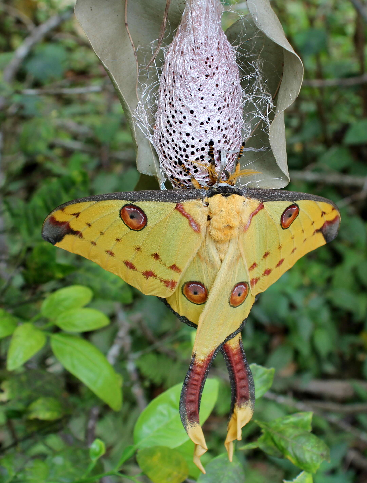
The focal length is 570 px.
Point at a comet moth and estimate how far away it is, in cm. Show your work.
Location: (199, 264)
Endpoints: (107, 194), (252, 305)
Apparent span = √((252 - 107)² + (305 - 194)²) = 183 px
True span ≈ 10.6 cm
Depth = focal length · true span / apparent span = 570 · 10.6 / 183 = 33.0 cm
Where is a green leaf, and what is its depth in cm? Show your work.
Location: (169, 418)
Endpoints: (134, 441), (218, 385)
Apparent span = √((218 - 134)² + (441 - 385)²) = 101 px
True span ≈ 6.6 cm
Depth = focal length · true span / apparent span = 570 · 6.6 / 101 = 37.2 cm
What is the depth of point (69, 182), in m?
0.47
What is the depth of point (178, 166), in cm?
35.1
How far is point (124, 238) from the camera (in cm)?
32.4
